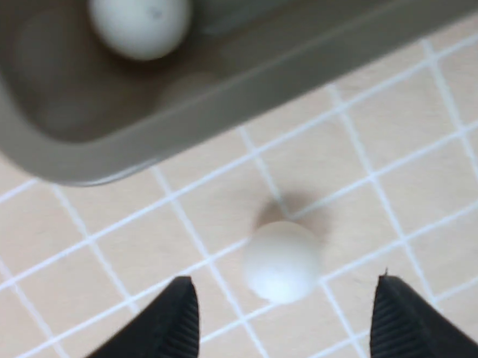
more distant of the ball / the box: the ball
estimated width of the ball: 37mm
straight-line distance the box at (90, 157) to the ball at (283, 259): 99mm
